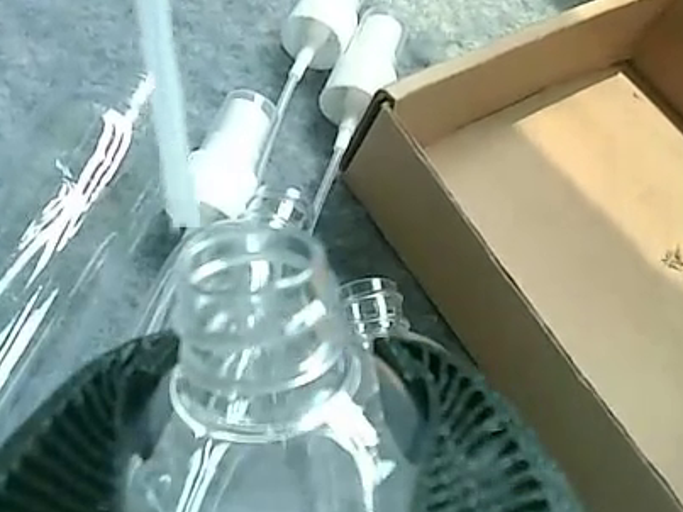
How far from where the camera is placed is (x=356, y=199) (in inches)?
9.64

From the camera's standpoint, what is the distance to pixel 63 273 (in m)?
0.21

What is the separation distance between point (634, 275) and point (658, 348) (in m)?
0.03

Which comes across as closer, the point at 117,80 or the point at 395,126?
the point at 395,126

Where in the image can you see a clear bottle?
(258, 304)

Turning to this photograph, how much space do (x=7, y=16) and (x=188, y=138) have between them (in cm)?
7.1

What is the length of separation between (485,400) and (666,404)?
6.46 inches

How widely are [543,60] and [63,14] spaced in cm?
16.2

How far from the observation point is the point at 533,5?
0.32 metres

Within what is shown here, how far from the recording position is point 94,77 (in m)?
0.24

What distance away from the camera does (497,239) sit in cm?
25.4

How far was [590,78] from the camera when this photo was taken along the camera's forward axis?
30.2cm

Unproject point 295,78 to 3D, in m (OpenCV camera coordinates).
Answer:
(-0.015, -0.060, 0.255)

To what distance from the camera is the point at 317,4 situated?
0.25 metres

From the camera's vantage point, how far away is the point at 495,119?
27.8 cm

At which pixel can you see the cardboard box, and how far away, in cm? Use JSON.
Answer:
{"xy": [600, 234], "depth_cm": 26.8}

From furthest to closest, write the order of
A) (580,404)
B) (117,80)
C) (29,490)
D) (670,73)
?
1. (670,73)
2. (117,80)
3. (580,404)
4. (29,490)

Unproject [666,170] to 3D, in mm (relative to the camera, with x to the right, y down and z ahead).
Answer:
(122, -32, 291)

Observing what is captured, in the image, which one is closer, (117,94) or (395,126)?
(395,126)
